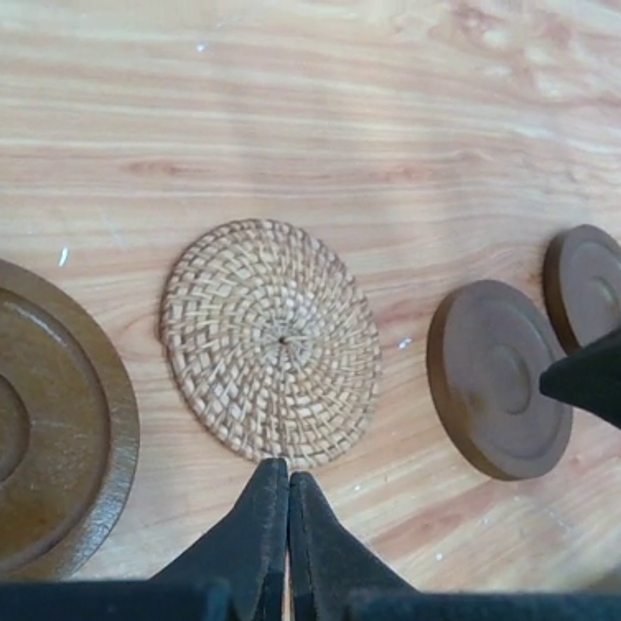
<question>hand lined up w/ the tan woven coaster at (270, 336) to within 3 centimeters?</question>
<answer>no</answer>
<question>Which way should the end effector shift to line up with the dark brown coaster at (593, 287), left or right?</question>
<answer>right</answer>
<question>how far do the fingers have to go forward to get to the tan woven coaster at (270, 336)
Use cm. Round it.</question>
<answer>approximately 11 centimeters</answer>
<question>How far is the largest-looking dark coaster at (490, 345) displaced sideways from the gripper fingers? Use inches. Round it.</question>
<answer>right by 4 inches</answer>
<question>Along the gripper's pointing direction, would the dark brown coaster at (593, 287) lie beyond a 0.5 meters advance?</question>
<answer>no</answer>
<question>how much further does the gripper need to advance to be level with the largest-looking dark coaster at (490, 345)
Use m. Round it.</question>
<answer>approximately 0.16 meters</answer>
